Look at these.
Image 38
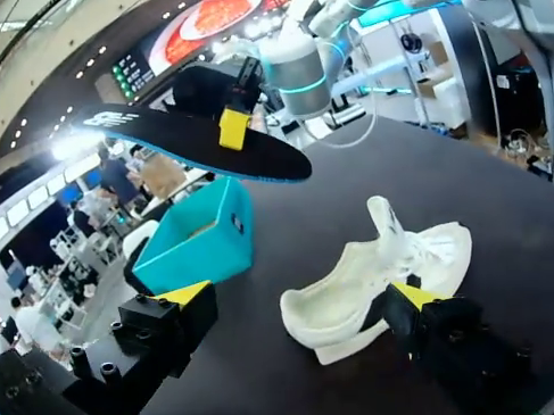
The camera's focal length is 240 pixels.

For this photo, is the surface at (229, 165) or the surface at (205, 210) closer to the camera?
The surface at (229, 165)
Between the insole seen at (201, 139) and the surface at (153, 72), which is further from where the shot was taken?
The surface at (153, 72)
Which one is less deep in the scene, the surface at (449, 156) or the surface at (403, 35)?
The surface at (449, 156)
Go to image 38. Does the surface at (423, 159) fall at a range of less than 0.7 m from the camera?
Yep
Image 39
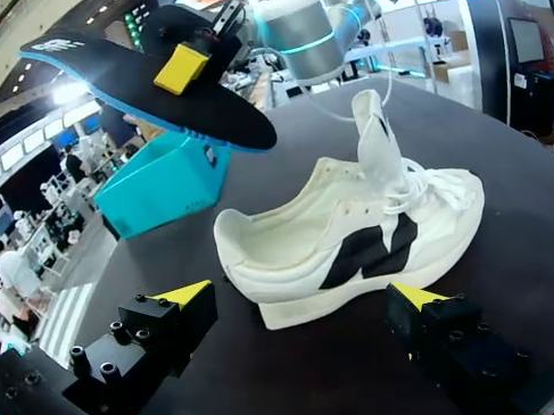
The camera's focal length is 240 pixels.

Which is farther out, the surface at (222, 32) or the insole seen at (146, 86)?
The surface at (222, 32)
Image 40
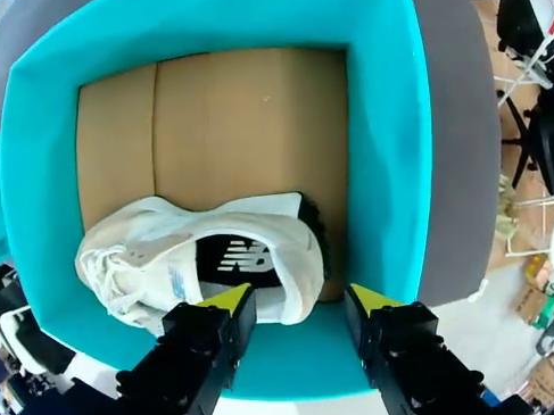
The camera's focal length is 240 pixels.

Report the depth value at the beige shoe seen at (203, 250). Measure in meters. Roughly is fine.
0.21 m
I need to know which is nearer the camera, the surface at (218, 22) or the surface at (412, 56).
The surface at (412, 56)
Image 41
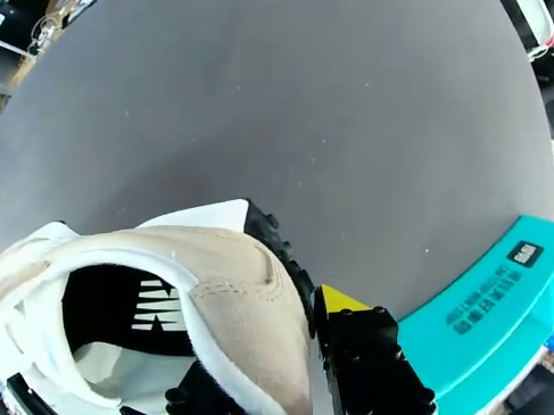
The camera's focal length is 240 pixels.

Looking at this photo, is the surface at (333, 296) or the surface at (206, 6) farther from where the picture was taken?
The surface at (206, 6)
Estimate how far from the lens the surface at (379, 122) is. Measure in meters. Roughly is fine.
0.24 m
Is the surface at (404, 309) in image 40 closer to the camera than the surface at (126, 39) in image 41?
Yep
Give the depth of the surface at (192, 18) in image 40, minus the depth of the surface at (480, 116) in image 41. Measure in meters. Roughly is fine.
-0.10 m
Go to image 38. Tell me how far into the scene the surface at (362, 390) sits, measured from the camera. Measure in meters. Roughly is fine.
0.22 m
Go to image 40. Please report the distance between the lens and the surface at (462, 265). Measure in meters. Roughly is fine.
0.26 m
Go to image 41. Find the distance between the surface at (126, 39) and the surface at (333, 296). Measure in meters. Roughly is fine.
0.35 m
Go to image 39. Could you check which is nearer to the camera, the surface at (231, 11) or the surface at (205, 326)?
The surface at (205, 326)
